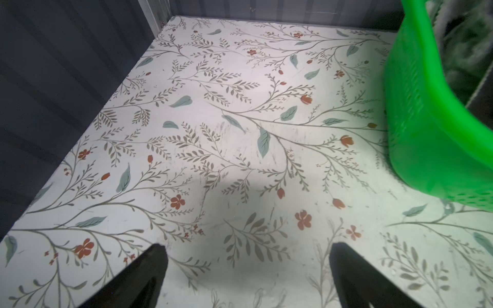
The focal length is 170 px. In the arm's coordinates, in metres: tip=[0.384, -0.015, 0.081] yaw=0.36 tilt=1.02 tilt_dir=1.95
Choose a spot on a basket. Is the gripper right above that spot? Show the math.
Basket: pixel (440, 142)
Where the gripper would land: (249, 257)
Offset right in the picture ≈ 0.137 m
Offset up in the picture ≈ 0.062 m
Picture right, in the arm's axes = (cos(yaw), sin(yaw)) = (cos(0.36), sin(0.36)) = (0.936, 0.352)
Picture up, in the arm's axes = (-sin(yaw), cos(yaw)) = (-0.352, 0.936)
Move = offset right * picture right + offset up * picture up = 0.137 * (0.936, 0.352) + 0.062 * (-0.352, 0.936) = (0.106, 0.106) m
Target = tip + move = (0.384, -0.015) + (0.106, 0.106) = (0.490, 0.091) m
Distance to move = sqrt(0.106^2 + 0.106^2) = 0.150 m
Lined up (within 0.02 m)? 0.150 >= 0.02, so no
